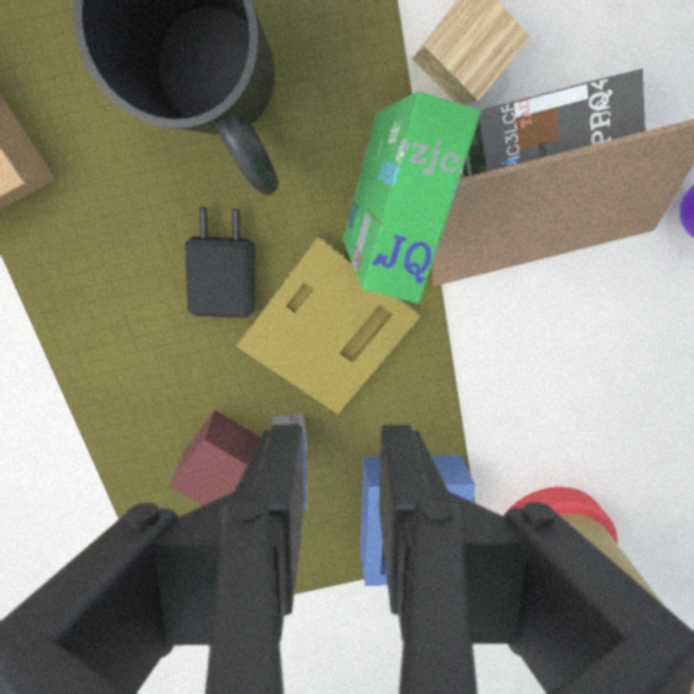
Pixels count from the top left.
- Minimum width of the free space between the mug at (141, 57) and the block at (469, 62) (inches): 3 inches
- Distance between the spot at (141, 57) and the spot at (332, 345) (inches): 7 inches
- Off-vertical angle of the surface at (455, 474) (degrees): 0 deg
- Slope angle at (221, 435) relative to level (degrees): 90 deg
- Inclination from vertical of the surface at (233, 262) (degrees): 89 deg
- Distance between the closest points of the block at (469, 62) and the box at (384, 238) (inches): 1 inch
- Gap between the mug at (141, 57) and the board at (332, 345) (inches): 2 inches
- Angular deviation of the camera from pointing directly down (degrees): 21 deg
